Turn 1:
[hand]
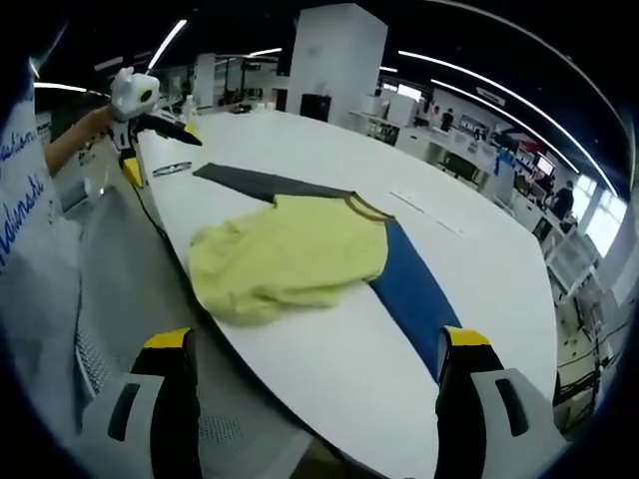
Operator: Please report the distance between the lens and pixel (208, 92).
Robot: 4176 mm
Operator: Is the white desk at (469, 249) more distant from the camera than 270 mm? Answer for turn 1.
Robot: Yes
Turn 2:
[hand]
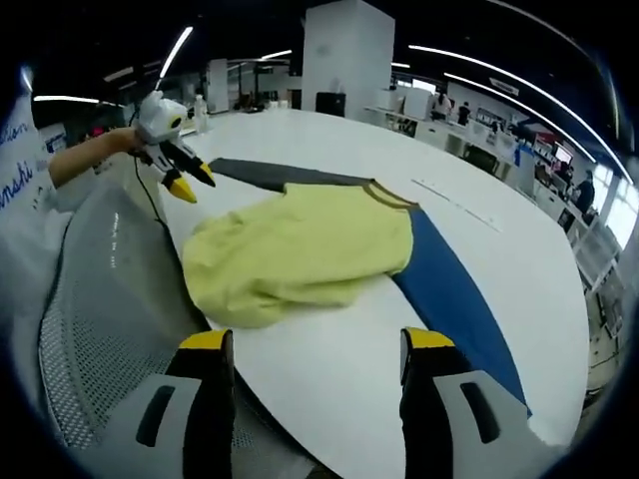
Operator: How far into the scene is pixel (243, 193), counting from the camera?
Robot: 426 mm
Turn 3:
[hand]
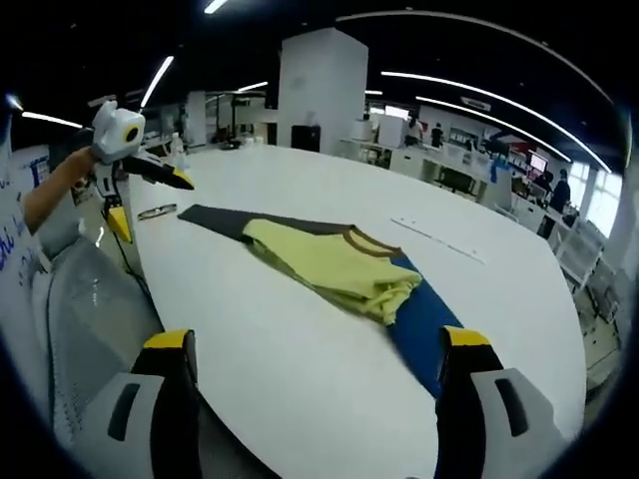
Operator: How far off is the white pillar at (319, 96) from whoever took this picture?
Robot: 2466 mm
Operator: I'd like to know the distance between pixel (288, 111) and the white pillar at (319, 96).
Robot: 621 mm
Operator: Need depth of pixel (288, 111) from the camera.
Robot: 2844 mm
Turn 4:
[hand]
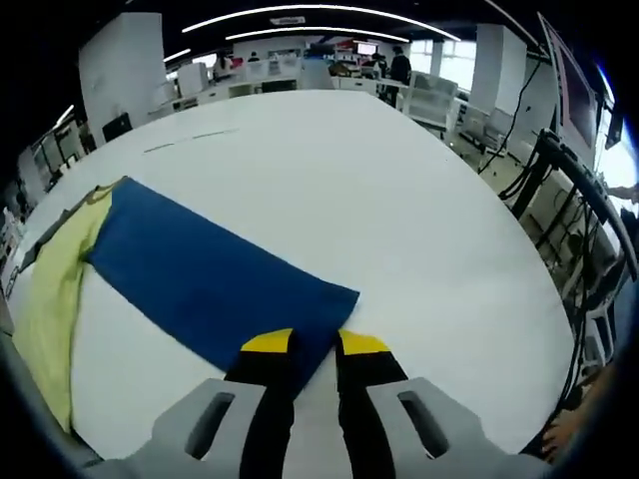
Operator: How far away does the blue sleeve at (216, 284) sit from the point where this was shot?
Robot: 136 mm
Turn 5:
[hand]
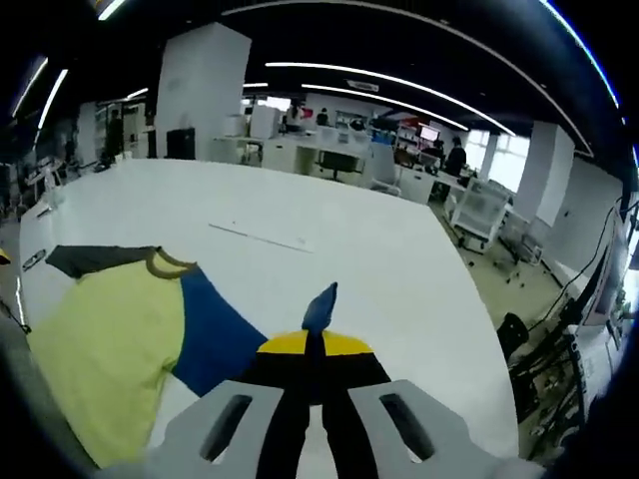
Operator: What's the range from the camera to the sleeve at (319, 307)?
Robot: 127 mm
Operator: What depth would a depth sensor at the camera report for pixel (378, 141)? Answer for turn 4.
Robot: 319 mm
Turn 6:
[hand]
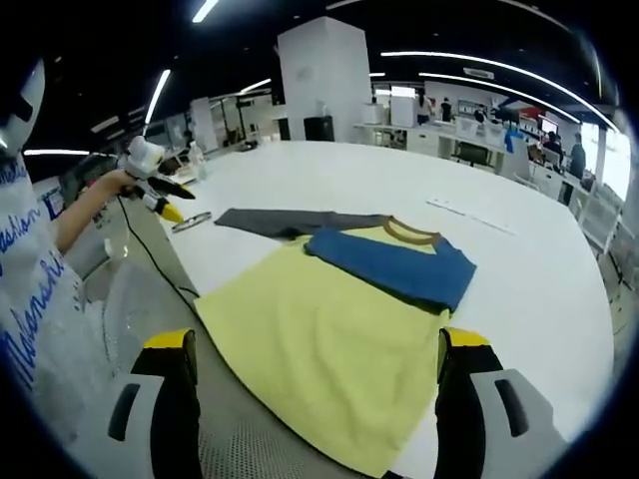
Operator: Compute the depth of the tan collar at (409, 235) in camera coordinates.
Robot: 419 mm
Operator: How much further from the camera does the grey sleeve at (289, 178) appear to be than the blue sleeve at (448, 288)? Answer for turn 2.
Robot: 222 mm
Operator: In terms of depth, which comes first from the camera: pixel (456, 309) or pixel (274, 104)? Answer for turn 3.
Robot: Pixel (456, 309)
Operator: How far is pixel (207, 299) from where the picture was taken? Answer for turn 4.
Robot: 128 mm
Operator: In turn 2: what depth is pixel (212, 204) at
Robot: 391 mm
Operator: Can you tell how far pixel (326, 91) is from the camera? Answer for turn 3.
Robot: 2377 mm
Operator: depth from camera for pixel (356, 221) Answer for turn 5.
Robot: 651 mm
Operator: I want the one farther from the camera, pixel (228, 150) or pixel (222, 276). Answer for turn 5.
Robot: Pixel (228, 150)
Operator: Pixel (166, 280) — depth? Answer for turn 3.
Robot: 307 mm
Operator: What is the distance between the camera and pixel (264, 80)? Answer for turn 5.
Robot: 4912 mm
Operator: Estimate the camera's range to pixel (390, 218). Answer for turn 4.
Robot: 183 mm
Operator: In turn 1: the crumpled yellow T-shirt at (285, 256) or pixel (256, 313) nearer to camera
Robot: Pixel (256, 313)
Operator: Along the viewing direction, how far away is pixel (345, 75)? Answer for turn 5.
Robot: 4478 mm
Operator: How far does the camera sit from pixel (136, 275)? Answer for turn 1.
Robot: 263 mm
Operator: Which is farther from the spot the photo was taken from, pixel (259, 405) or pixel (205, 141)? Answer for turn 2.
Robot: Pixel (205, 141)
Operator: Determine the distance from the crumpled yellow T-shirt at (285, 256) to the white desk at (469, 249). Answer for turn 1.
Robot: 472 mm
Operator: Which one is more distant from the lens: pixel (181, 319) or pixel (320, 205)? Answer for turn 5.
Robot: Pixel (320, 205)
